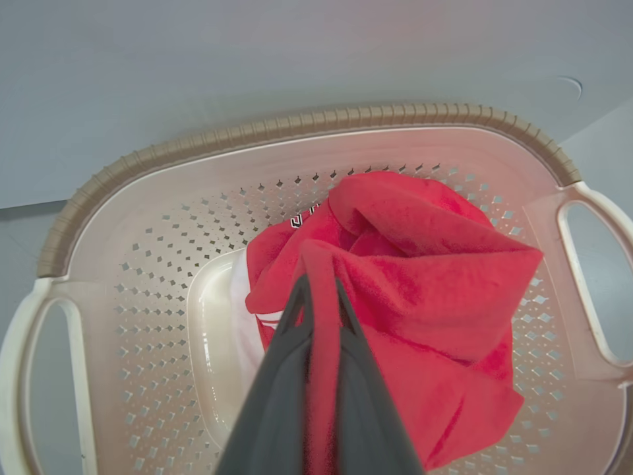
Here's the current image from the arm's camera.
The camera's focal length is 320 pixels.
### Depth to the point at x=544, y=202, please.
18.2 centimetres

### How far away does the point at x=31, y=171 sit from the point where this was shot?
17.6 centimetres

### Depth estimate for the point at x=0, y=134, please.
14.9 centimetres

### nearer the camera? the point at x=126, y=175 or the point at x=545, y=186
the point at x=126, y=175

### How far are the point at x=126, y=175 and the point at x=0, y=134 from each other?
6.0 centimetres

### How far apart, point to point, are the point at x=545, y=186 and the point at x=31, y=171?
28.6 centimetres

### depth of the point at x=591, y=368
16.6 centimetres

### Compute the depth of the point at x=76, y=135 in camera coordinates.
16.7 centimetres

